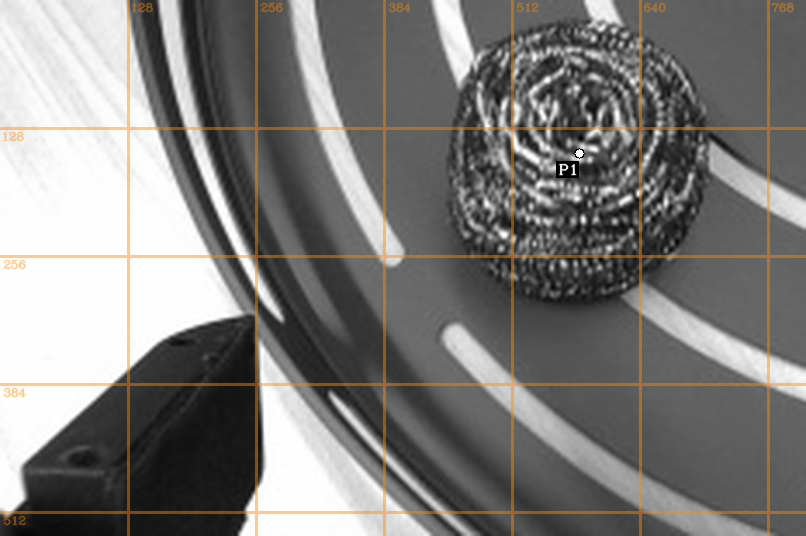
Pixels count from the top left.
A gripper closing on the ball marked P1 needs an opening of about 54 mm.
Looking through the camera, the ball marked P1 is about 154 mm away.
